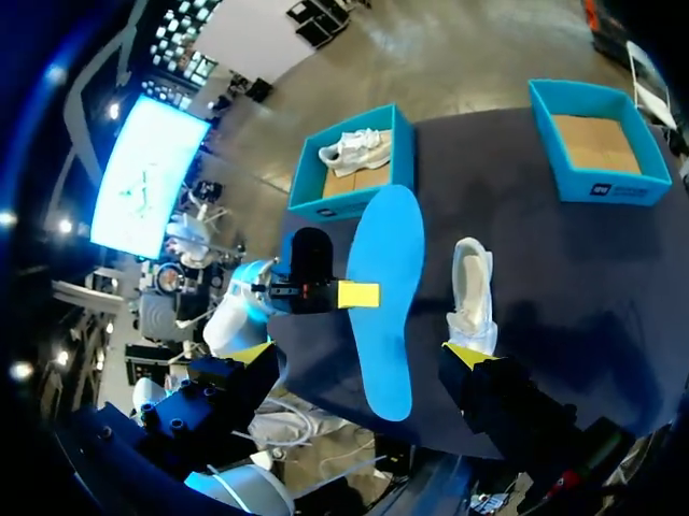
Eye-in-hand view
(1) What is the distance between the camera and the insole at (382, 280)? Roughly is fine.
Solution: Approximately 211 millimetres.
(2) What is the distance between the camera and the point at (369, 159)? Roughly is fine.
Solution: Approximately 662 millimetres.
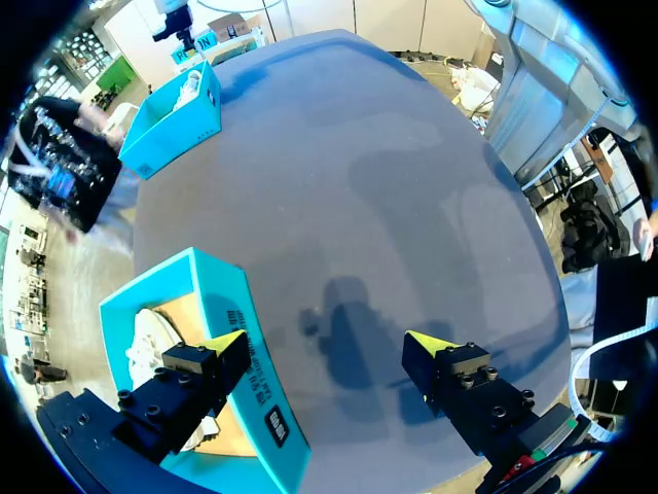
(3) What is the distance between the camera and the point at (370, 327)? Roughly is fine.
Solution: Approximately 321 millimetres.
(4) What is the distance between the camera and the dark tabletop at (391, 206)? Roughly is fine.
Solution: Approximately 371 millimetres.
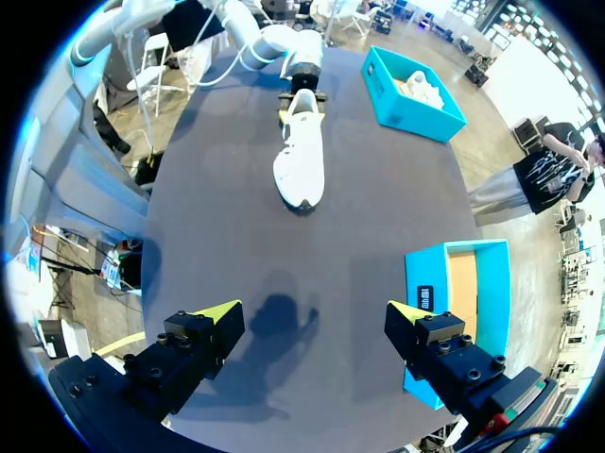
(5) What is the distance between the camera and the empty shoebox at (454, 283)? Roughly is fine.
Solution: Approximately 447 millimetres.
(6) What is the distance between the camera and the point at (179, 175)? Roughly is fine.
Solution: Approximately 407 millimetres.
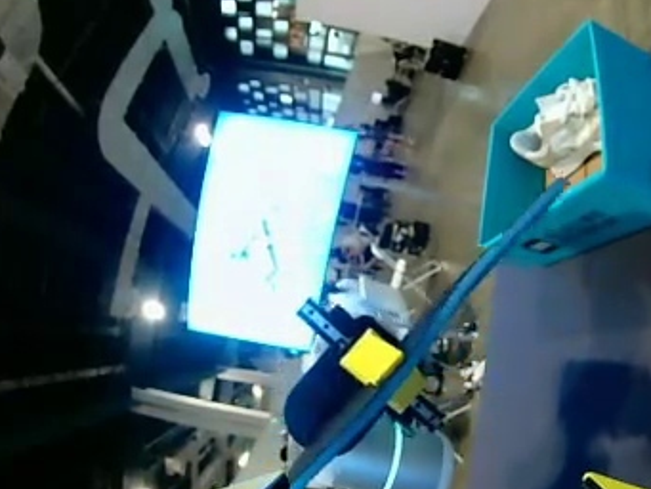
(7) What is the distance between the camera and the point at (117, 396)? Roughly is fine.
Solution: Approximately 5345 millimetres.
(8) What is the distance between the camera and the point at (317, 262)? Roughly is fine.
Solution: Approximately 1822 millimetres.
